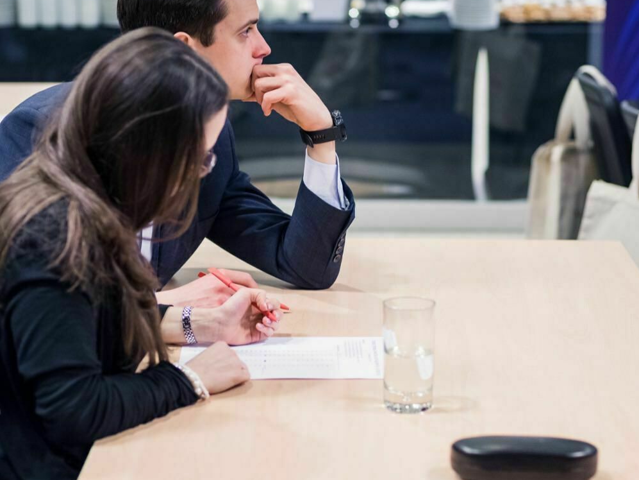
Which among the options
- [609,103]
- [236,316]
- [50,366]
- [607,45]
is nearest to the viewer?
[50,366]

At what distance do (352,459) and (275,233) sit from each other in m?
0.77

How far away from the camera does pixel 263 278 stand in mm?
2293

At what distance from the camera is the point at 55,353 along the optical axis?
150 centimetres

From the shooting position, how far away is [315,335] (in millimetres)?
1976

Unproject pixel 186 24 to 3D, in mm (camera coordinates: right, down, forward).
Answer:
(-225, -364, 2159)

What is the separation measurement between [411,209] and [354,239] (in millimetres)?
3158

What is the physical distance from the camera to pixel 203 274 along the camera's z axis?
2.18m

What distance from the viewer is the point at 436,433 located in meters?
1.60

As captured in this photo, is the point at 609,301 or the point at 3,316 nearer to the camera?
the point at 3,316

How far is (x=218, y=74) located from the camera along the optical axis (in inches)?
63.7

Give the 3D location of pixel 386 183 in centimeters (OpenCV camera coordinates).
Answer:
(30, -25, 577)

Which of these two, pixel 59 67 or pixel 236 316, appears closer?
pixel 236 316

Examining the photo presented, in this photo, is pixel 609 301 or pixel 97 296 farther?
pixel 609 301

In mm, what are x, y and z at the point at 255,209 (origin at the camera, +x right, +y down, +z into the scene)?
(-115, -55, 2293)

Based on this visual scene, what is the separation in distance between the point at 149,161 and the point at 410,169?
4.23 metres

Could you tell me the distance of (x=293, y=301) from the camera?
7.05ft

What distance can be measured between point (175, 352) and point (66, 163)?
1.38ft

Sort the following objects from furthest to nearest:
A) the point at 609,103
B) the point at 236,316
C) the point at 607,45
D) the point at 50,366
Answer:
the point at 607,45 → the point at 609,103 → the point at 236,316 → the point at 50,366

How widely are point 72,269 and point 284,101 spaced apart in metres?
0.71

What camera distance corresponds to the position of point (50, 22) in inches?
217

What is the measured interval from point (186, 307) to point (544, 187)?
211cm

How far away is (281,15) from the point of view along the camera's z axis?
5.51 m
